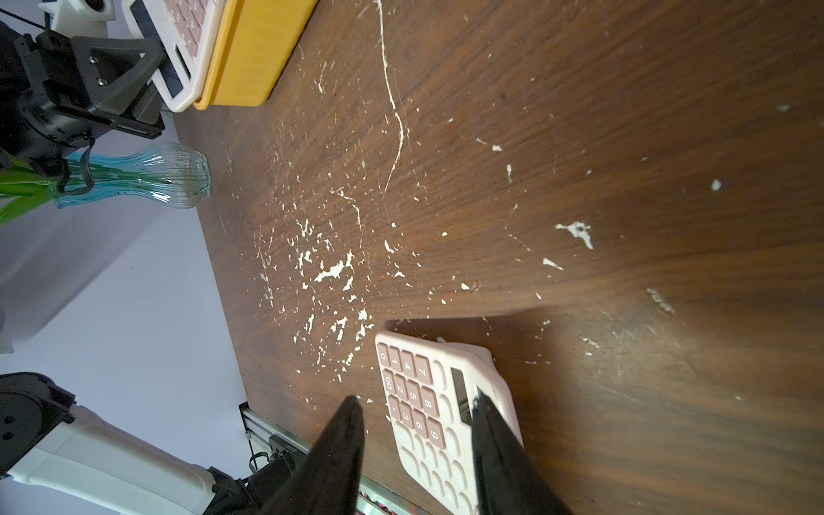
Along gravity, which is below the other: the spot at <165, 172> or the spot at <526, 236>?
It's the spot at <526, 236>.
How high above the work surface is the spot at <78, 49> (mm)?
Its height is 136 mm.
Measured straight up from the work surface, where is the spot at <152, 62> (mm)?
It's 91 mm up.
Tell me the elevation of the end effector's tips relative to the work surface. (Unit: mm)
The drop is 95 mm.
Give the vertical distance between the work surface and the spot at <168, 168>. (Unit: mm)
It's 56 mm up.
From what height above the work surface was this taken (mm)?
The camera is at 153 mm.
